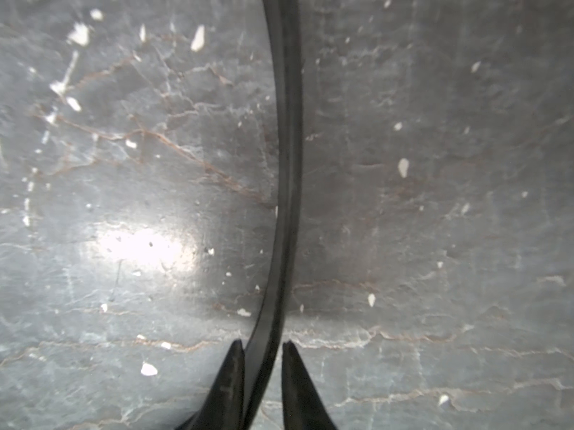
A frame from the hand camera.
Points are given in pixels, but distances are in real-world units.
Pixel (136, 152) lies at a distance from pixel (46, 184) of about 36mm.
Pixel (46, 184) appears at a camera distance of 82mm.
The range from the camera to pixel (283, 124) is 86mm.
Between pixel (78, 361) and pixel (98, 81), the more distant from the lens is pixel (78, 361).
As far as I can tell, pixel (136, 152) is 83mm from the camera.
